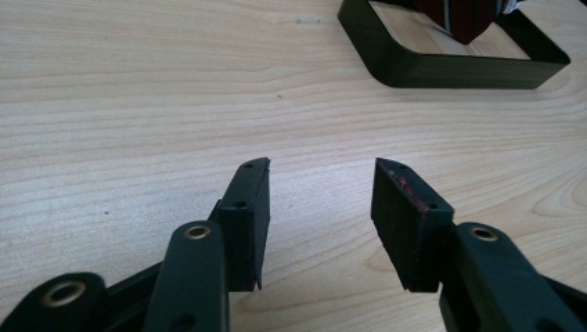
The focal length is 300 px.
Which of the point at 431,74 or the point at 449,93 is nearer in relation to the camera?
the point at 431,74

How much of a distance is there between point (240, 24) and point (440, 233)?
190mm

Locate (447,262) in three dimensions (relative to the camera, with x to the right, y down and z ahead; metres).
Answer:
(0.037, 0.023, 0.071)

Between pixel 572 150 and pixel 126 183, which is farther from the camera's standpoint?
pixel 572 150

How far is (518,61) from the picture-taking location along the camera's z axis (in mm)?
233

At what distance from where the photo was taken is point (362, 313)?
0.12m

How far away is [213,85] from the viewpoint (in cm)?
17.0

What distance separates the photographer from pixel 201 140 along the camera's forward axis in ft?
0.48

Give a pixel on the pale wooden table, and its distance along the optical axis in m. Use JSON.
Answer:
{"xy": [137, 104], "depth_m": 0.148}

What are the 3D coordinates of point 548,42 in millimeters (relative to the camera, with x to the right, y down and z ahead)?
(237, -115, 277)

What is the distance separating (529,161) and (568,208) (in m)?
0.04

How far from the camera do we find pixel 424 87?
228 millimetres

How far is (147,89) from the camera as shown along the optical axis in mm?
155

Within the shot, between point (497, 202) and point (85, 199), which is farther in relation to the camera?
point (497, 202)

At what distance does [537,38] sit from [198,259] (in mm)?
367

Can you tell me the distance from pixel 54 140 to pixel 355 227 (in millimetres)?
139

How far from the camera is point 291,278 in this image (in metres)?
0.12

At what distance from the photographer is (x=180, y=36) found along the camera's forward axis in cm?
18.3
